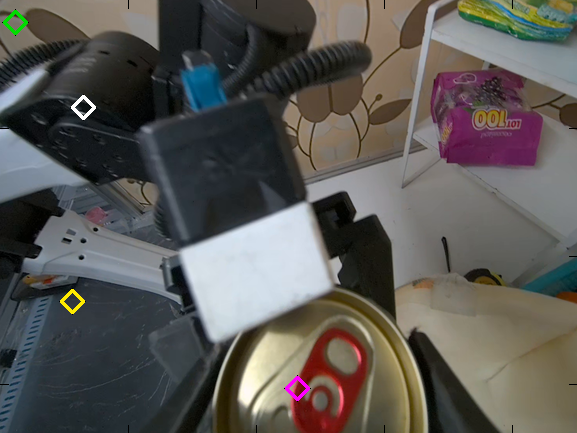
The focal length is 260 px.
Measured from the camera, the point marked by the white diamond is 0.141 m away.
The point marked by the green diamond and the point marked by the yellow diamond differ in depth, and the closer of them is the point marked by the green diamond.
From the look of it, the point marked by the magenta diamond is 0.083 m from the camera.
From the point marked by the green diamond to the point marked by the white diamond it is 0.463 m.
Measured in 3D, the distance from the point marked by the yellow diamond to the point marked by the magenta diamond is 0.762 m.
